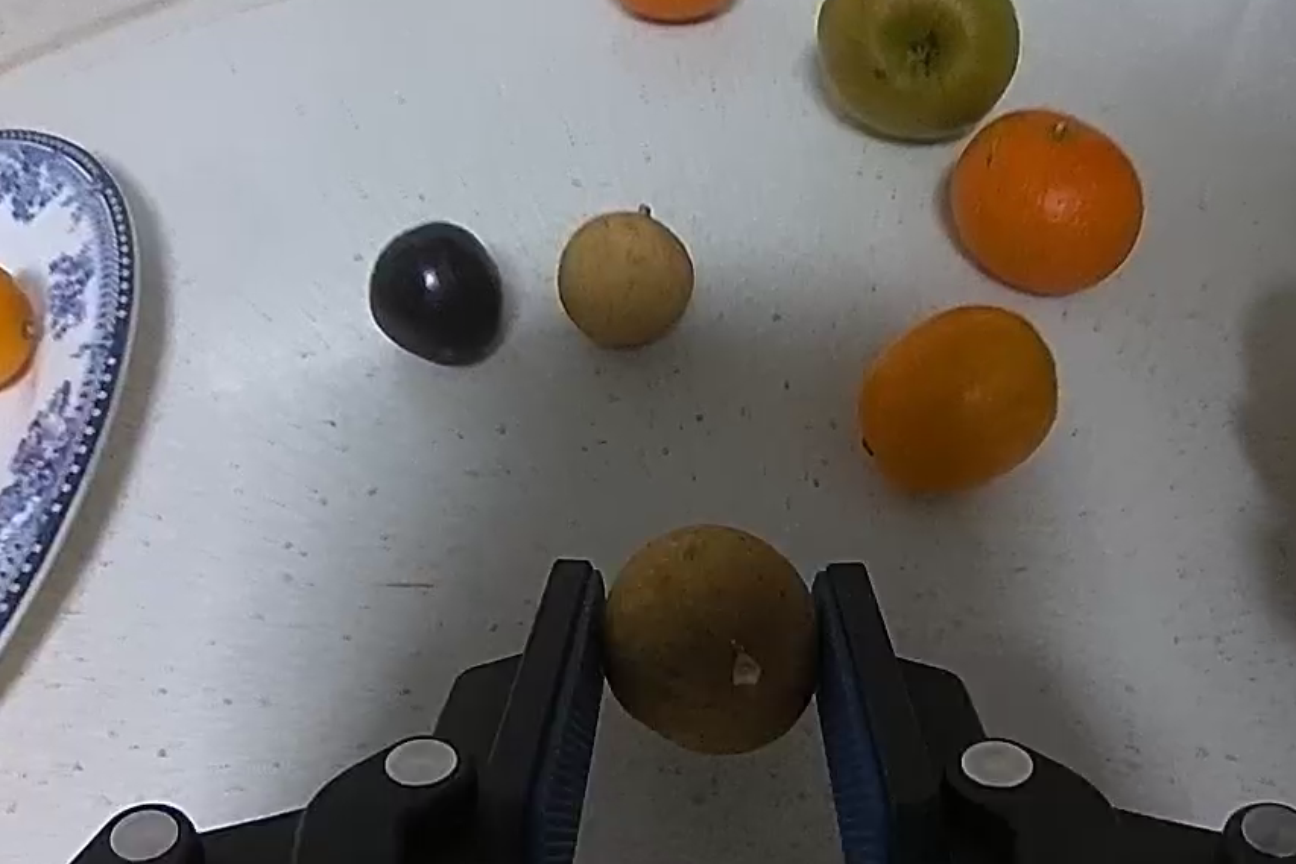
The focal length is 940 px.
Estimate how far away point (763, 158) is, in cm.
22.0
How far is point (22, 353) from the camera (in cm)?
16.6
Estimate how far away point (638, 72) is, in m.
0.24
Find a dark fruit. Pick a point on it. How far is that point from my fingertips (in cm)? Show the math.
Where the fingertips would meet: at (704, 595), depth ~ 13.1 cm
Dark fruit: at (433, 277), depth ~ 16.5 cm
Ahead = object depth - fingertip depth = 16.5 - 13.1 = 3.4 cm
Right of the fingertips ~ -4.9 cm
Down from the fingertips ~ -4.9 cm
Distance = sqrt(ahead**2 + right**2 + down**2) = sqrt(3.4**2 + (-4.9)**2 + (-4.9)**2) = 7.7 cm
